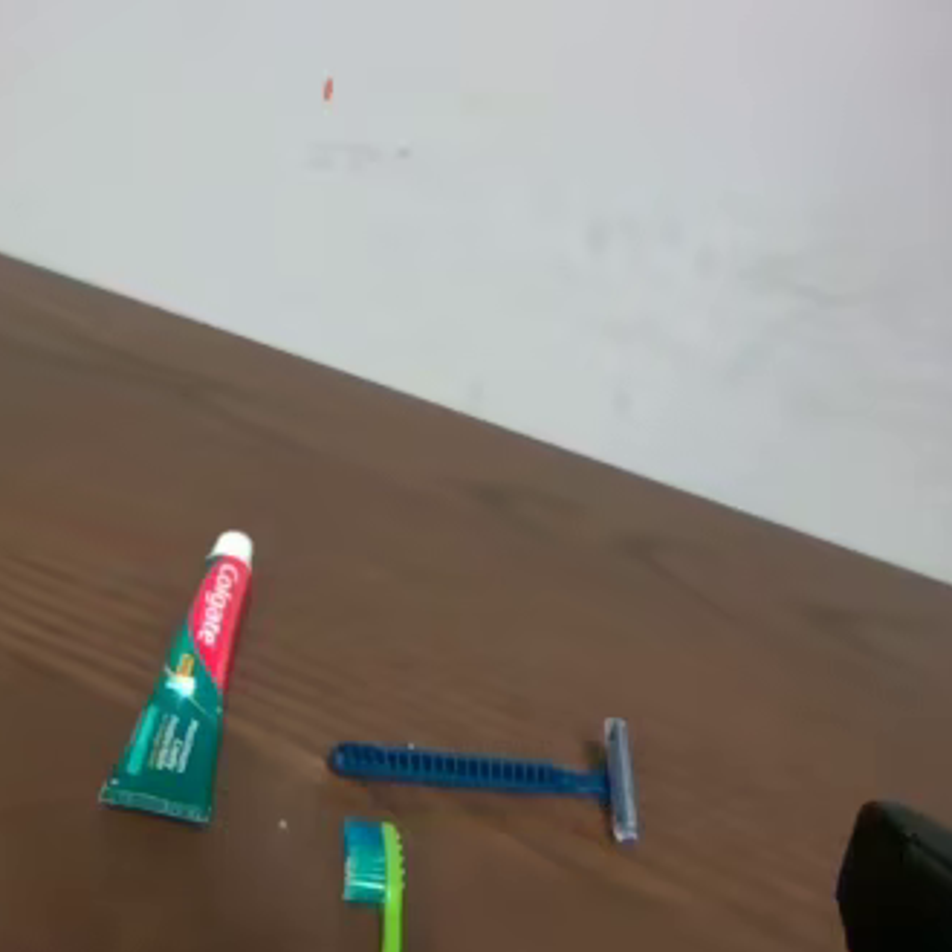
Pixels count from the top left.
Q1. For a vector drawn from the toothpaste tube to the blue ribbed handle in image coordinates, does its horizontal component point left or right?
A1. right

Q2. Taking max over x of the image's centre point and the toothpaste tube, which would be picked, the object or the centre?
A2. the centre

